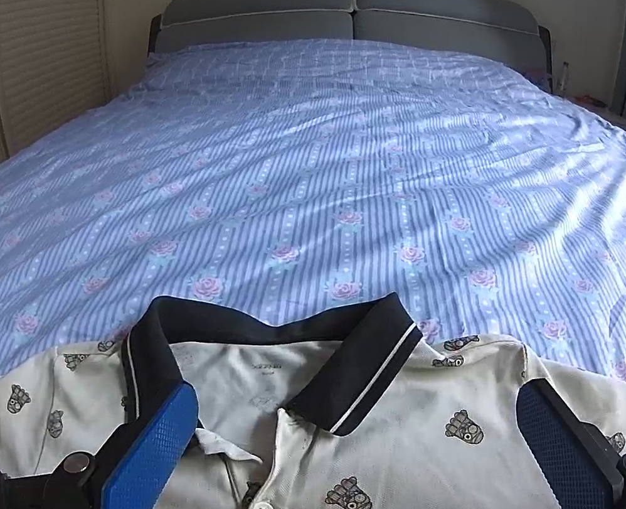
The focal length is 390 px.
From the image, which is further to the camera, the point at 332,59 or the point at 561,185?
the point at 332,59

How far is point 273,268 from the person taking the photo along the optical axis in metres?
0.30

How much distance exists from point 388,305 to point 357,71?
104.6 centimetres

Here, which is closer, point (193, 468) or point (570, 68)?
point (193, 468)

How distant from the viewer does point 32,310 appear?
261 mm

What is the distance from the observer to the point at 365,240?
1.061 ft

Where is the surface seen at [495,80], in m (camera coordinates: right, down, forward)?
(0.591, -0.593, 1.091)

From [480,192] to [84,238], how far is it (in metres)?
0.42

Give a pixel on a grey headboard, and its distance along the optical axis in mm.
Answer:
[349,9], 1457 mm

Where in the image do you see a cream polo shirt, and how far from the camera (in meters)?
(393, 505), 0.156 meters

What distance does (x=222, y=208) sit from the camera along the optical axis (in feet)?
1.29

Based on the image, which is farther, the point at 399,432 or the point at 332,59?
the point at 332,59

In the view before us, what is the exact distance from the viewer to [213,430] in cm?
19.4

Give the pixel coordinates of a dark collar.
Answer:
(211, 323)

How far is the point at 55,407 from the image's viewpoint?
0.20 m

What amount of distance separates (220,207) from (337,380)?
0.828ft

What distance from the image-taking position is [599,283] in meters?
0.27

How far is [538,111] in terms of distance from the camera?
90.9 centimetres

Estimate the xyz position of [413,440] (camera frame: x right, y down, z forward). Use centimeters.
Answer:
(5.1, 9.8, 18.2)

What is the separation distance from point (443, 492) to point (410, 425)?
42mm
